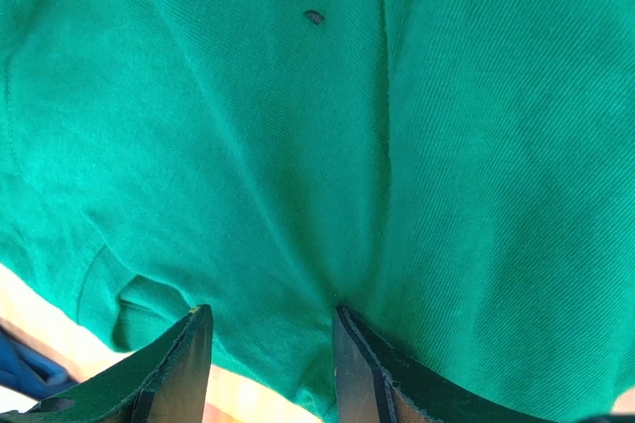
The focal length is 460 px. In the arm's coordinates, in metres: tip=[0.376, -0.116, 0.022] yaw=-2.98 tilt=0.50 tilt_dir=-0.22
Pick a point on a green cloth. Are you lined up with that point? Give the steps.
Green cloth: pixel (432, 162)
Where the gripper would land: (284, 304)
Offset right in the image ≈ 0.036 m
Offset up in the image ≈ 0.059 m
Image right, in the arm's axes = (cos(yaw), sin(yaw)) = (cos(-2.98), sin(-2.98)) = (-0.987, -0.161)
Image up, in the arm's axes = (-sin(yaw), cos(yaw)) = (0.161, -0.987)
Move = offset right × image right + offset up × image up = 0.036 × (-0.987, -0.161) + 0.059 × (0.161, -0.987) = (-0.026, -0.064) m
Goal = tip + move = (0.376, -0.116) + (-0.026, -0.064) = (0.350, -0.180) m
Distance to move = √((-0.026)² + (-0.064)²) = 0.069 m
Lined up (within 0.02 m)? 0.069 ≥ 0.02, so no
